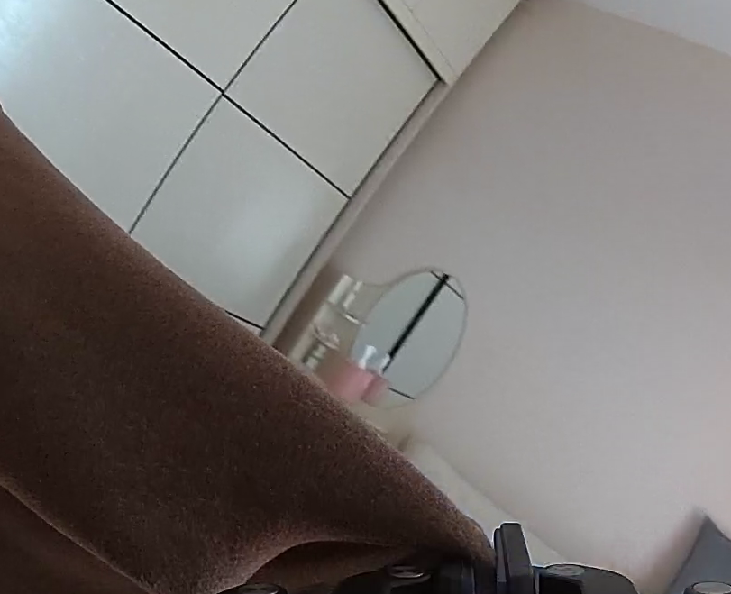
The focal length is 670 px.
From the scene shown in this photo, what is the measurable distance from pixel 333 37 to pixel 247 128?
438 mm

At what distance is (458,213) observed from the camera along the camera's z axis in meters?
2.402

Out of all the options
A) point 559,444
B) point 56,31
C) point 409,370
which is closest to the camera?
point 56,31

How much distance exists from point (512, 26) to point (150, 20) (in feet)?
4.951

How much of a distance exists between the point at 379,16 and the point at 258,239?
35.76 inches

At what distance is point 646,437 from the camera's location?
5.925ft

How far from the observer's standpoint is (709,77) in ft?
6.861

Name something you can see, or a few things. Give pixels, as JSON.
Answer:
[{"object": "cloth", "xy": [62, 369]}]

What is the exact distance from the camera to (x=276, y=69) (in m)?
2.132

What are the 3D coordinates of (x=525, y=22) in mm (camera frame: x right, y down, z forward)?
(613, -1152, 2573)

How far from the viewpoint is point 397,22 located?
2371 mm

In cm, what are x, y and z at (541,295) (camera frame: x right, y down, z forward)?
(56.5, -1.0, 213.1)

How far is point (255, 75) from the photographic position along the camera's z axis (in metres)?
2.084

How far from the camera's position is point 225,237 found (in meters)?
2.268

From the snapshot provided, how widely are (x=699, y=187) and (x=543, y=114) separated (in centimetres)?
65.7

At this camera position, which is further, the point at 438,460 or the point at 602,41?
the point at 602,41

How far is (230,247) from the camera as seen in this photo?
2297 mm

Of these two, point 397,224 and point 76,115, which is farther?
point 397,224
